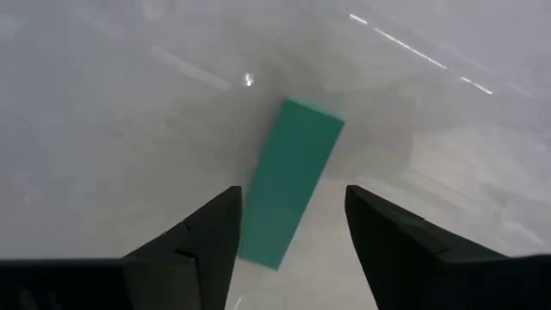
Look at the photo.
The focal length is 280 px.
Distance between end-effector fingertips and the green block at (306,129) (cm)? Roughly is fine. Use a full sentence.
The green block at (306,129) sits 3 cm from the gripper's fingertips.
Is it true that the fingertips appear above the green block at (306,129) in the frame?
No.
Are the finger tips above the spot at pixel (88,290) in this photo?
Yes.
